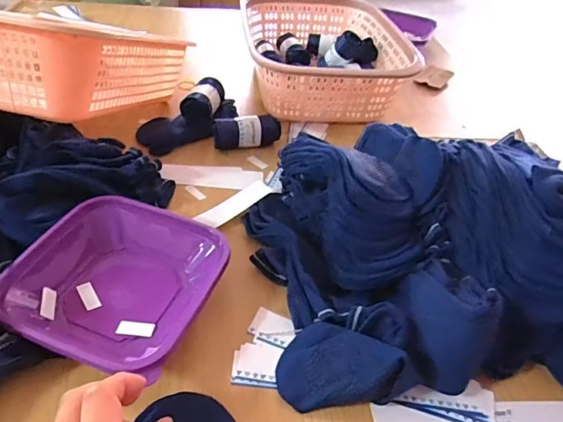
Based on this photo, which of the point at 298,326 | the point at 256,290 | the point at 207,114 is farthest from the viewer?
the point at 207,114

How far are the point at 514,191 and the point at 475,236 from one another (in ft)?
0.195

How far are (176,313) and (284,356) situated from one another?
0.113 meters

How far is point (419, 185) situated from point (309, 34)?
56.2 cm

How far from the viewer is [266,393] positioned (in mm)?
395

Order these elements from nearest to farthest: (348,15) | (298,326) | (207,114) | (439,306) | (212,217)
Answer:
1. (439,306)
2. (298,326)
3. (212,217)
4. (207,114)
5. (348,15)

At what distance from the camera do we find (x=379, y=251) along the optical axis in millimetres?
455

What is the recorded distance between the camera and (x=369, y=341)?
15.58 inches

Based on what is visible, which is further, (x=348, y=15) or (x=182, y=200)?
(x=348, y=15)

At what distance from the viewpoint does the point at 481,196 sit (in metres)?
0.472

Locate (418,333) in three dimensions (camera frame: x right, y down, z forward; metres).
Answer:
(0.120, 0.108, 0.402)

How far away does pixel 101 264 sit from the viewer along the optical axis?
49.2 centimetres

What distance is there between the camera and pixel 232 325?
0.446 meters

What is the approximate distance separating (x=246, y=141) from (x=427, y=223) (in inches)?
11.56

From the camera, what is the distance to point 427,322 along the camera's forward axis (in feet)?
1.285

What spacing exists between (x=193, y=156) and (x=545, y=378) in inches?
19.46

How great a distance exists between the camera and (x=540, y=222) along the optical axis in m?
0.426

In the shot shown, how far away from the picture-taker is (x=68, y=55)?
44.6cm

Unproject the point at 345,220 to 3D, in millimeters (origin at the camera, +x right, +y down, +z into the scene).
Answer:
(63, 10, 460)

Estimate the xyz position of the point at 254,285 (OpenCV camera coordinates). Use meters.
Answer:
(-0.030, 0.081, 0.490)

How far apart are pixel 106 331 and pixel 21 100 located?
259 millimetres

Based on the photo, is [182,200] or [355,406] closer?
[355,406]
